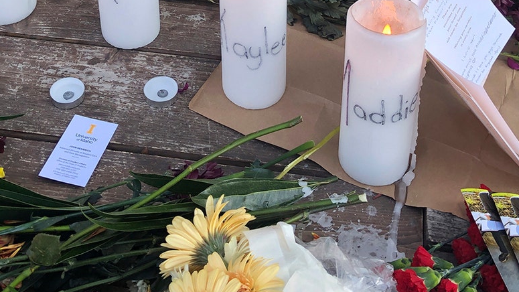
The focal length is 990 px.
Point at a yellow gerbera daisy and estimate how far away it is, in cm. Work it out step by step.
Pixel: (201, 236)
Opposite edges: (159, 265), (244, 207)
Size in pixels = sqrt((244 - 159)^2 + (265 - 207)^2) = 103 px
True size: about 7.7 cm
Distance from the camera = focal length * true size / size in pixels = 990 * 7.7 / 103 = 74.0 cm
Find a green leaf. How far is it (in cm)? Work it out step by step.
Pixel: (252, 193)
Opposite edges: (192, 197), (303, 191)
Size in pixels = sqrt((303 - 192)^2 + (197 - 191)^2) = 111 px
True size: about 9.6 cm
Distance from the camera = focal length * true size / size in pixels = 990 * 9.6 / 111 = 85.6 cm
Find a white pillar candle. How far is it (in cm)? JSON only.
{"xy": [381, 88], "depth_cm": 91.8}
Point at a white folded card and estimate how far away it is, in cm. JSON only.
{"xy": [465, 35], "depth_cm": 101.2}
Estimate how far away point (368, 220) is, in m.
0.938
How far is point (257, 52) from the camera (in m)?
1.029
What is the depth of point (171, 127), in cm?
105.3
